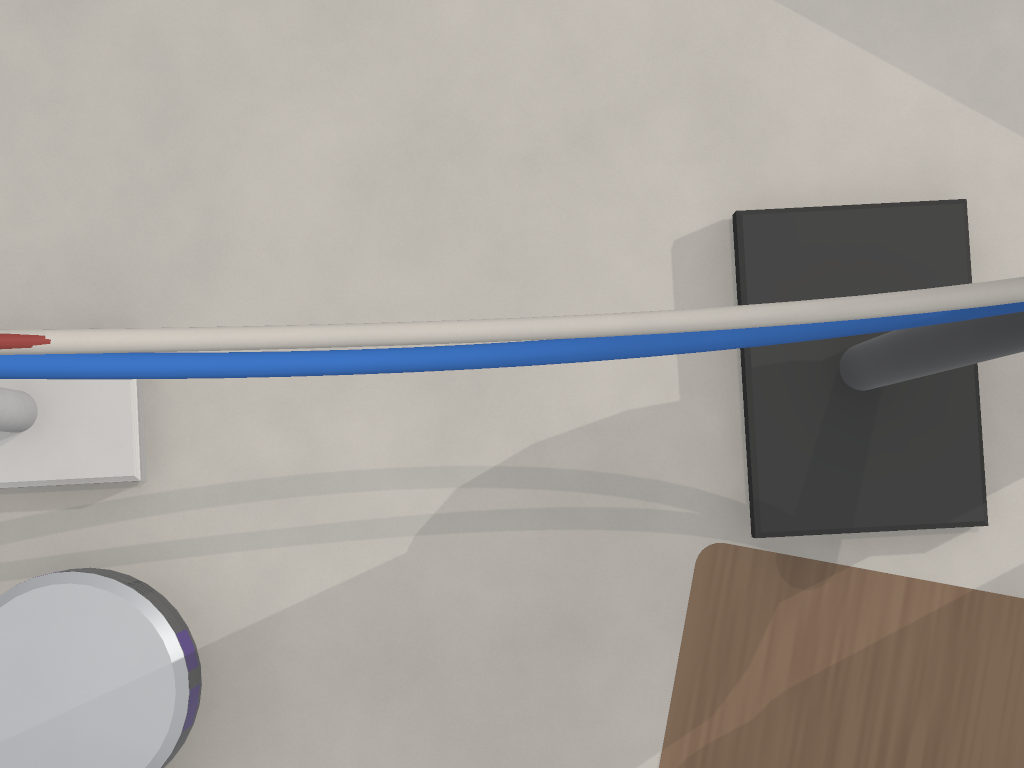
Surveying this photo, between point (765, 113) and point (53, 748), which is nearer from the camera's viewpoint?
point (53, 748)

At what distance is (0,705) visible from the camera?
62.9 centimetres

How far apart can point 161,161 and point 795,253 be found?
0.792ft

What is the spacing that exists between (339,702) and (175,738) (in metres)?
0.064

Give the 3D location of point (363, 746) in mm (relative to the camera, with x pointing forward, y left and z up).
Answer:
(663, 55, -135)

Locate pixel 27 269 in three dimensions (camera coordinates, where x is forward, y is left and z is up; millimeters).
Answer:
(673, 183, 43)

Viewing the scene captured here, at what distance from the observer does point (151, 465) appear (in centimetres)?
66.9

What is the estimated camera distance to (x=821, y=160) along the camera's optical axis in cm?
67.6

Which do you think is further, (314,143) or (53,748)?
(314,143)

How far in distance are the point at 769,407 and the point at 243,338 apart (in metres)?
0.306

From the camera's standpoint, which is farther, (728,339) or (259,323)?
(259,323)

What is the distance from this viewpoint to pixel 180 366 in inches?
18.25

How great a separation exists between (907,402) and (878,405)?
0.011 meters

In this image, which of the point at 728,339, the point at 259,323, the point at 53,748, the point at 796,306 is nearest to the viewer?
the point at 796,306

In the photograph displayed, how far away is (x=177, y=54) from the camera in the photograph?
2.222ft

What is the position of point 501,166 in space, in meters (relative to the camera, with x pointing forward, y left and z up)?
(0.675, 0.004, 0.083)

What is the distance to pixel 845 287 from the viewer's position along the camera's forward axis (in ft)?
2.159

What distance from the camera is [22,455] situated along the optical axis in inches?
25.74

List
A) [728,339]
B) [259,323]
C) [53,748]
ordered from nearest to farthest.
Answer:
[728,339], [53,748], [259,323]

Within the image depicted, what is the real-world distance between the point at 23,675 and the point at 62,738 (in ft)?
0.086

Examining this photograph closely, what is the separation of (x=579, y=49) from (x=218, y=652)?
10.46 inches

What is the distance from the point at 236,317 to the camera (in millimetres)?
672

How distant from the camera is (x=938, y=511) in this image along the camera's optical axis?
654mm
